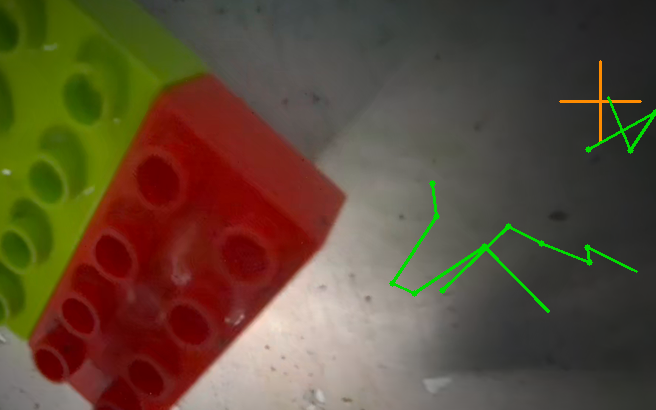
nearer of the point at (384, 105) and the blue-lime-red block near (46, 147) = The blue-lime-red block near (46, 147).
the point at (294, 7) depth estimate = 10.0 centimeters.
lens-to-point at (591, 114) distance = 9.8 centimeters.
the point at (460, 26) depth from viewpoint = 9.7 centimeters.
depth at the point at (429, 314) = 11.7 centimeters.
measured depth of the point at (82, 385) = 9.0 centimeters.
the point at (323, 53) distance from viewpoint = 10.2 centimeters.
